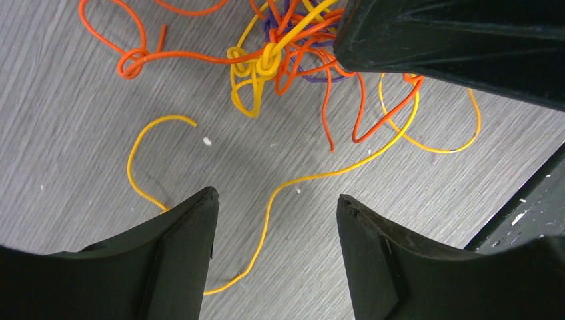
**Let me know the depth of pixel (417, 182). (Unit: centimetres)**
18.6 cm

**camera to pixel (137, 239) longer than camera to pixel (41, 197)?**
no

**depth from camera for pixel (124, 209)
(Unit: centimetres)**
17.0 cm

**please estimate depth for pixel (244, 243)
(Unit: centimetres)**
18.6 cm

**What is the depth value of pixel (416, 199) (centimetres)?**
19.0 cm

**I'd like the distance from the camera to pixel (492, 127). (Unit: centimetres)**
18.0 cm

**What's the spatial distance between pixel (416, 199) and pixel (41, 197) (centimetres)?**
22.8 cm

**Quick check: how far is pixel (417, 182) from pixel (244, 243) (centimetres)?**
11.9 cm

